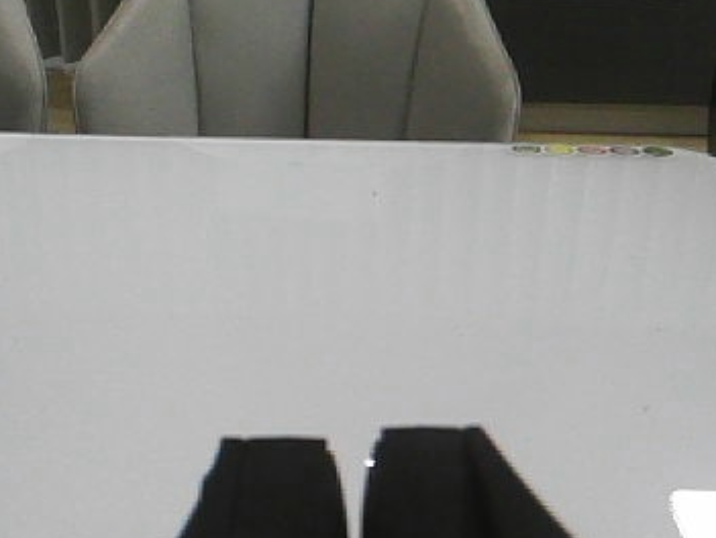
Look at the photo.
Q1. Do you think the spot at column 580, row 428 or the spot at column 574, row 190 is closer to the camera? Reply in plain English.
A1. In this photo, of the spot at column 580, row 428 and the spot at column 574, row 190, the one closer to the camera is the spot at column 580, row 428.

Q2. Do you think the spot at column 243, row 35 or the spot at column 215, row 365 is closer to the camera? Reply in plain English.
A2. In this photo, of the spot at column 243, row 35 and the spot at column 215, row 365, the one closer to the camera is the spot at column 215, row 365.

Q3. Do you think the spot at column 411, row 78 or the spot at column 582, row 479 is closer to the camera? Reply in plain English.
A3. In this photo, of the spot at column 411, row 78 and the spot at column 582, row 479, the one closer to the camera is the spot at column 582, row 479.

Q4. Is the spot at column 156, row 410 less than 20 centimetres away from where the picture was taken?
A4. no

